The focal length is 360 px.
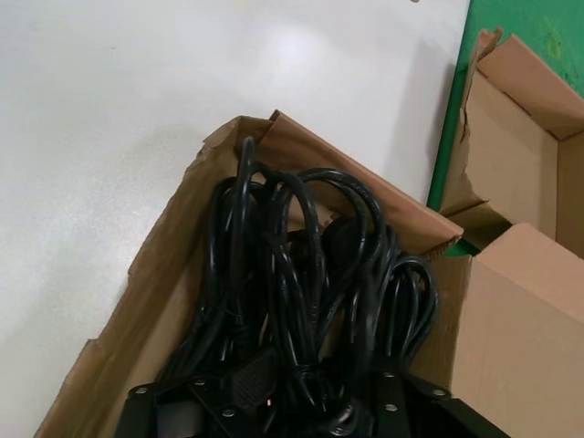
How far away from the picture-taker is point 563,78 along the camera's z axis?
56.2 cm

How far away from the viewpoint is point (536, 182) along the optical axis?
439 millimetres

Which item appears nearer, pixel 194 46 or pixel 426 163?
pixel 194 46

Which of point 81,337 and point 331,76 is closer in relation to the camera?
point 81,337

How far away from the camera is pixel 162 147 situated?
0.261 meters

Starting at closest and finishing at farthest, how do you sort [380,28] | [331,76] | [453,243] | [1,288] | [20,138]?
[1,288] → [20,138] → [453,243] → [331,76] → [380,28]

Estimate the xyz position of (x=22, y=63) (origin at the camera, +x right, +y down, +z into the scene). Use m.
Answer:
(-0.183, -0.106, 0.238)

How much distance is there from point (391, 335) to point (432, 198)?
0.527ft

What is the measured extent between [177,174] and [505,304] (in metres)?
0.274

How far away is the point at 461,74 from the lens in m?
0.432

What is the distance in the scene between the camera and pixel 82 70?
0.831 ft

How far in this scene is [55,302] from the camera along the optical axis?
20.5 centimetres

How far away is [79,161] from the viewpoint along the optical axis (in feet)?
0.768

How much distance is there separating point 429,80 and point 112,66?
33.4cm

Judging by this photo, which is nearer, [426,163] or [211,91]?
[211,91]

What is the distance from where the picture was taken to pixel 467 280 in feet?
0.907

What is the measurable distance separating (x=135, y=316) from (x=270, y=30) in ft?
0.917

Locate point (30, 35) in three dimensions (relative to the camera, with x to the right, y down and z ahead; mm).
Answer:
(-183, -129, 246)

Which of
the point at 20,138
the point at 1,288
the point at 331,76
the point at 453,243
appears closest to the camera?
the point at 1,288

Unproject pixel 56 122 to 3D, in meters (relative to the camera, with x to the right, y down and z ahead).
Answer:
(-0.158, -0.066, 0.235)

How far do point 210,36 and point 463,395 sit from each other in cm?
34.3

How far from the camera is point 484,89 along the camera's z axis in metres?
0.447

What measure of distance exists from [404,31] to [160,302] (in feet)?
1.336
